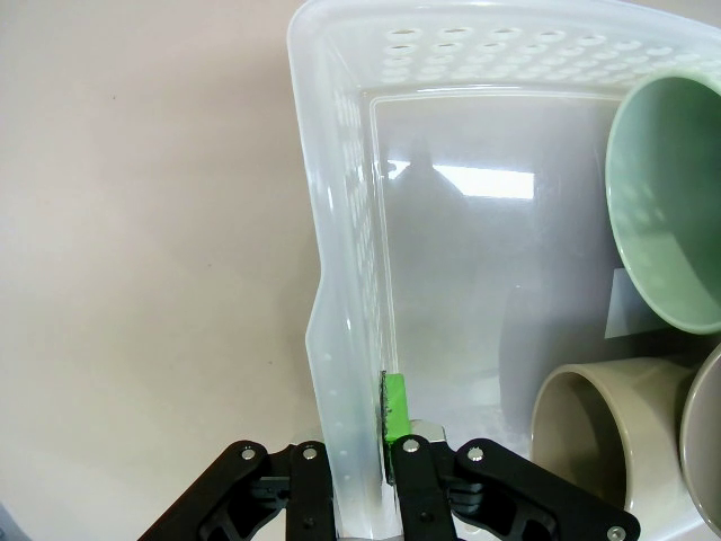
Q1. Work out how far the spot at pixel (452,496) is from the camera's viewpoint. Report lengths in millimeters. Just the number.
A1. 94

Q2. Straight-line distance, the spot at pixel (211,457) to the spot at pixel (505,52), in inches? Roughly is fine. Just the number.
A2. 9

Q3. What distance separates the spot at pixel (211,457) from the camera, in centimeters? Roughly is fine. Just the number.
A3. 21

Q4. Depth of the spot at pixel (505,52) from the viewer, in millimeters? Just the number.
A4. 109

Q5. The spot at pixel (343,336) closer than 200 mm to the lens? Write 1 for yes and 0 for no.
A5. 1

